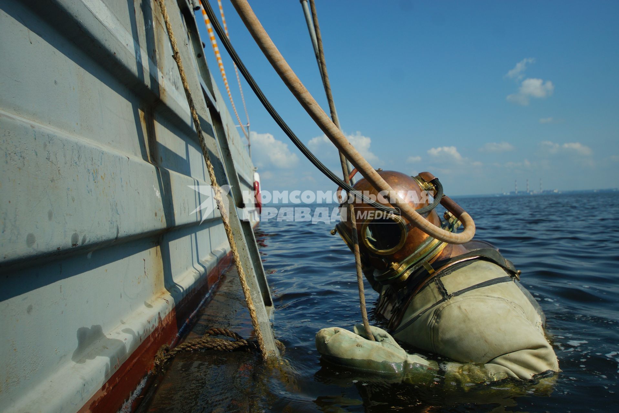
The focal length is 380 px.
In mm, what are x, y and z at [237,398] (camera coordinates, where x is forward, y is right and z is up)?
(1929, -366, -985)

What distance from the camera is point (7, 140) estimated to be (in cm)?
110

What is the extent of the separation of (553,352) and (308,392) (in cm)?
137

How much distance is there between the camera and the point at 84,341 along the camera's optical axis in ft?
5.16

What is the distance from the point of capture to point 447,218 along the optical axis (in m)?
2.91

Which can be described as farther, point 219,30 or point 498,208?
point 498,208

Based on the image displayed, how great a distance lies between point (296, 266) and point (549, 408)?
4829 millimetres

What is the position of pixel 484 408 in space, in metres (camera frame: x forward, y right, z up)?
(1.97, 0.92, -1.06)

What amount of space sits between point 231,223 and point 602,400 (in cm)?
244

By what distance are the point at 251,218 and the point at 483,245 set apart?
9603mm

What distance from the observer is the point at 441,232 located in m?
2.17

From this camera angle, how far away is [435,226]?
212 centimetres

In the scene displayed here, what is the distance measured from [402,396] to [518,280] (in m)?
1.53

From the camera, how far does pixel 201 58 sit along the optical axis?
2881mm

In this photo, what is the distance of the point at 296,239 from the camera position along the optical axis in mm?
10828

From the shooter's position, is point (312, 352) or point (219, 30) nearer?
point (219, 30)

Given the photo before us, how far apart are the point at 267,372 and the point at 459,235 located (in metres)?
1.42

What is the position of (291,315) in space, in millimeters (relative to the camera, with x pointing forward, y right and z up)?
(3764, -176, -1089)

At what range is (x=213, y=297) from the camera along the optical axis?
3.91 meters

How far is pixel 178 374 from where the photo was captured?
84.4 inches

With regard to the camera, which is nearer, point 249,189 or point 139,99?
point 139,99

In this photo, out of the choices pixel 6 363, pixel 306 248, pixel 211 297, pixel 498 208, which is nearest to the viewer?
pixel 6 363

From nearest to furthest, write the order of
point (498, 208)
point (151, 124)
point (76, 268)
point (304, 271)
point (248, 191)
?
point (76, 268) → point (151, 124) → point (304, 271) → point (248, 191) → point (498, 208)
